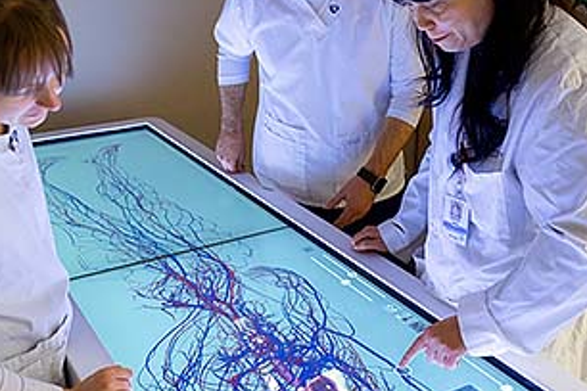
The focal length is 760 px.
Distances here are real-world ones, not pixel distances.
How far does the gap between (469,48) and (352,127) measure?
2.44 ft

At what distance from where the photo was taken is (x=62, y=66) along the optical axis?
923mm

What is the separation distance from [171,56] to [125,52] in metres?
0.17

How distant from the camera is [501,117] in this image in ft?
3.64

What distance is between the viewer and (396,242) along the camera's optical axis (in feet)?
4.73

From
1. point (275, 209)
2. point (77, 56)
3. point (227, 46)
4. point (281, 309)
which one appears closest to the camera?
point (281, 309)

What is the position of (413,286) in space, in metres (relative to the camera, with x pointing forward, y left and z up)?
(1.28, -0.20, -0.15)

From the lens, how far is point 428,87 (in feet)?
4.18

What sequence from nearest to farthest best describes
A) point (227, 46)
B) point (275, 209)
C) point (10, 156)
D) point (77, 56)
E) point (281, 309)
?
point (10, 156) → point (281, 309) → point (275, 209) → point (227, 46) → point (77, 56)

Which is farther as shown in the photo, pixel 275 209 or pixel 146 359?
pixel 275 209

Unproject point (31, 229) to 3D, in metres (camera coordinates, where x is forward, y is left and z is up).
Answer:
(1.03, 0.35, -0.05)

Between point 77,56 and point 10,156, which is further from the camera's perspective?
point 77,56

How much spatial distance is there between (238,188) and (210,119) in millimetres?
1147

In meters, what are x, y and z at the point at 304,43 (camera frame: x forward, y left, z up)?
(1.80, -0.02, 0.36)

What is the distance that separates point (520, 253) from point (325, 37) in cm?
80

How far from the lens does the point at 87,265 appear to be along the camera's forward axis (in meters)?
1.39

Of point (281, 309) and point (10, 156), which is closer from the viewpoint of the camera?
point (10, 156)

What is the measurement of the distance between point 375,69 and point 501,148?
2.34 ft

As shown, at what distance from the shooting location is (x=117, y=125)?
86.7 inches

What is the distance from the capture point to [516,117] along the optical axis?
1064 mm

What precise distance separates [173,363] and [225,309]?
16 cm

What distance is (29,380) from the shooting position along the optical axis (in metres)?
0.99

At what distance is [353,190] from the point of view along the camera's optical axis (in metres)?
1.78
